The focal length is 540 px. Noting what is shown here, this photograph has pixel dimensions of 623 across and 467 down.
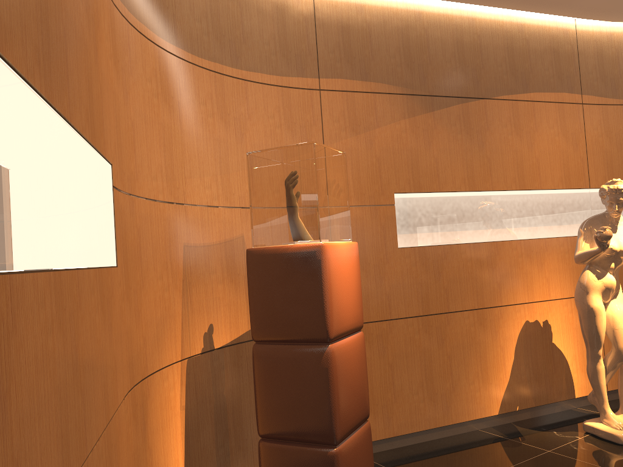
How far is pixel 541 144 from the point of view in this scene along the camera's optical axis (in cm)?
452

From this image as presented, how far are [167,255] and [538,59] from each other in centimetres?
358

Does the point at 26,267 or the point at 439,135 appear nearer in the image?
the point at 26,267

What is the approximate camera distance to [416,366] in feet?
13.0

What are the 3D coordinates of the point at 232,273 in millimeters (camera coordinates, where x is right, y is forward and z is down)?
(-483, 3285, 246)

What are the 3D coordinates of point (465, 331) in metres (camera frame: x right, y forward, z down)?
(1.18, 4.13, 0.75)

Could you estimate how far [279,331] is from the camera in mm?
2686

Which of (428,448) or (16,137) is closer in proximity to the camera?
(16,137)

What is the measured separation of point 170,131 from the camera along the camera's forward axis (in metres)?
2.90

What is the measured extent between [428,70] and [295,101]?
1.15 meters

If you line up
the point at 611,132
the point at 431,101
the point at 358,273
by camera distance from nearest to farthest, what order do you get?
1. the point at 358,273
2. the point at 431,101
3. the point at 611,132

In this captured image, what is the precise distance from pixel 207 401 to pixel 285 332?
0.73m

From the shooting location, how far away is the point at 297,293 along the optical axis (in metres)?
2.63

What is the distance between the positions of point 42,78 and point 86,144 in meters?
0.48

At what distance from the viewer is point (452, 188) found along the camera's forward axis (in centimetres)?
416

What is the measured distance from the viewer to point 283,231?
273cm

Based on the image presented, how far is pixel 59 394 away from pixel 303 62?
3.02 m

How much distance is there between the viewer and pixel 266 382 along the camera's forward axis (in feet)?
8.90

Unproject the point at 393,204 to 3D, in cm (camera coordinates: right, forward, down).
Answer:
(60, 396, -22)

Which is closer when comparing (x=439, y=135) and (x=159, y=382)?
(x=159, y=382)

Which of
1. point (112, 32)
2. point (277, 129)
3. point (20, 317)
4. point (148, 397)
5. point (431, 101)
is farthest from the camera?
point (431, 101)

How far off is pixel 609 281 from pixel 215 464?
9.70ft

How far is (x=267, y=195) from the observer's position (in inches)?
109
